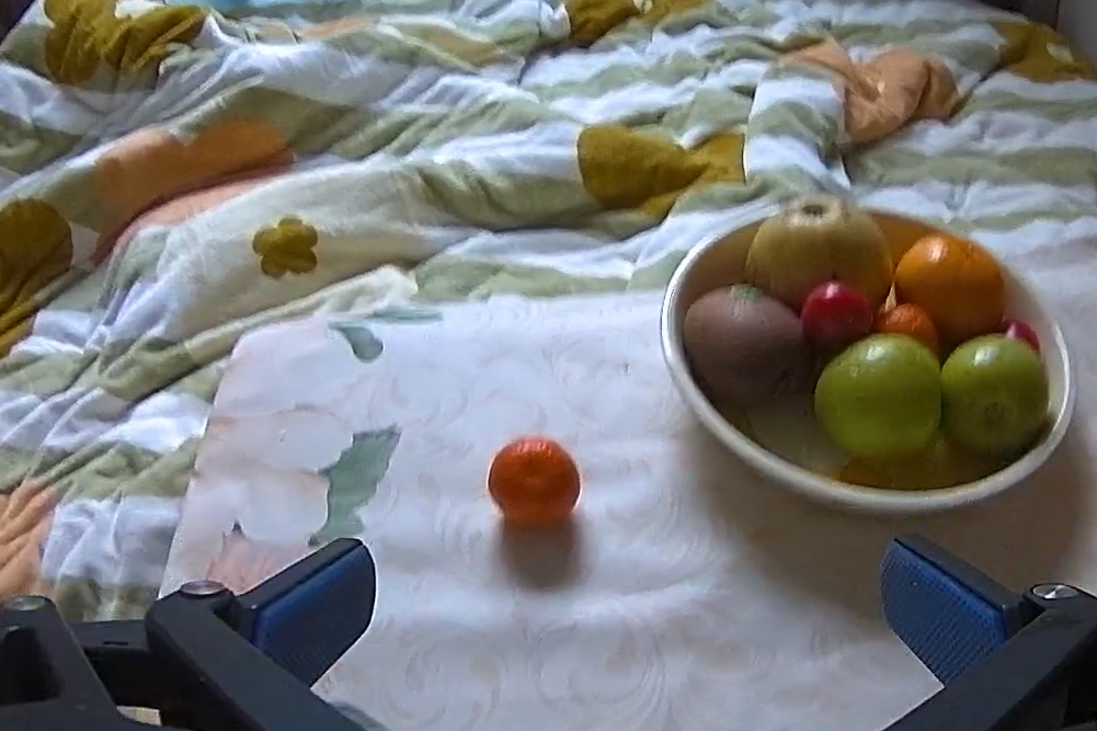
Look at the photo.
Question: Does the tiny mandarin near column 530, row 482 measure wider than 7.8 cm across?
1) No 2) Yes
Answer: 1

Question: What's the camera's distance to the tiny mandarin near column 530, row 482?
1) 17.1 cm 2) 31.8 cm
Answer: 2

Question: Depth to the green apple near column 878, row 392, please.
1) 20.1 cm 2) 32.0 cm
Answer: 2

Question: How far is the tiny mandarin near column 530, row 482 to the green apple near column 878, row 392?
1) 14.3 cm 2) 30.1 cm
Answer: 1

